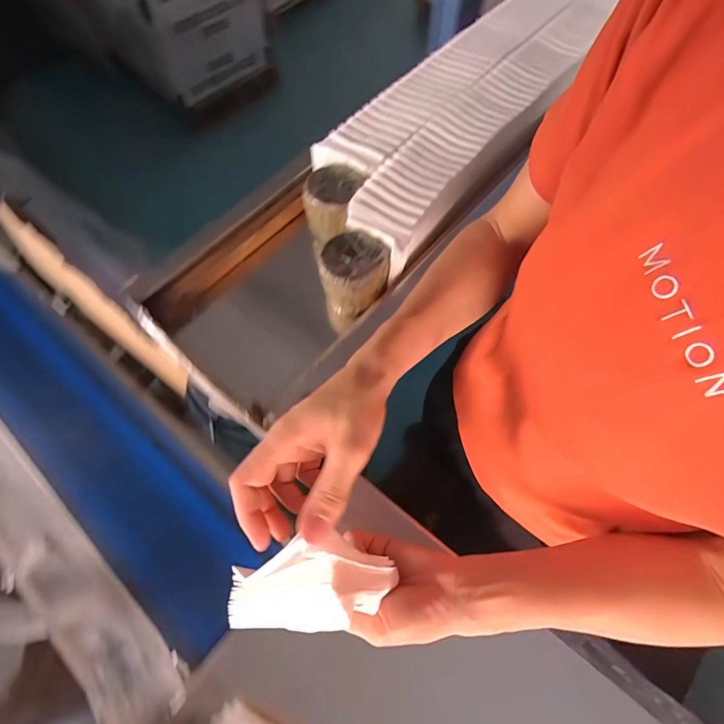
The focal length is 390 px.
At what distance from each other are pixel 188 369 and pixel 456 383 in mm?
337

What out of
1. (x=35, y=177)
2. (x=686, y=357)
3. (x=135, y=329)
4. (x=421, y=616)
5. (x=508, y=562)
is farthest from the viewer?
(x=35, y=177)

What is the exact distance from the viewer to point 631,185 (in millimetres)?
209

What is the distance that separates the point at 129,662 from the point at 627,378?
0.484 m

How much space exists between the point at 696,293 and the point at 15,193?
4.664 ft

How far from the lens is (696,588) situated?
291mm

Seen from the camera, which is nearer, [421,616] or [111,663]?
[421,616]

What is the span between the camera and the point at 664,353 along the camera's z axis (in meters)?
0.196

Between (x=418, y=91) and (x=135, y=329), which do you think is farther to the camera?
(x=418, y=91)

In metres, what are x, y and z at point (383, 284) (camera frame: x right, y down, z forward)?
(0.028, -0.101, 0.498)

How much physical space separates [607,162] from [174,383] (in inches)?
20.83

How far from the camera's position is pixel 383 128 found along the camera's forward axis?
21.95 inches

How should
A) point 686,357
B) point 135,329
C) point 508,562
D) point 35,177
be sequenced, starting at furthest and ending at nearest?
point 35,177 > point 135,329 > point 508,562 > point 686,357

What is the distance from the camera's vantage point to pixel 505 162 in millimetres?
637

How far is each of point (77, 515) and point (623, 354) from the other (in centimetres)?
60.6

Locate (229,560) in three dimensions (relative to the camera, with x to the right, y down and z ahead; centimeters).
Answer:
(-15.9, 23.9, 46.2)

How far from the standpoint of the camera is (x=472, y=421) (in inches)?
17.37

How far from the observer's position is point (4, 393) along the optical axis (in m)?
0.554

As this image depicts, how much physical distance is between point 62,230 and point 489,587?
1.507m

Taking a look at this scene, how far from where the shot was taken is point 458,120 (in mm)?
556

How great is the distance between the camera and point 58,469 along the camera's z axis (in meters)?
0.508

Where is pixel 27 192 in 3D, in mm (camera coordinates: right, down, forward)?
(-891, -450, 1024)

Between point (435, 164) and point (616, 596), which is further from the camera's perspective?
point (435, 164)
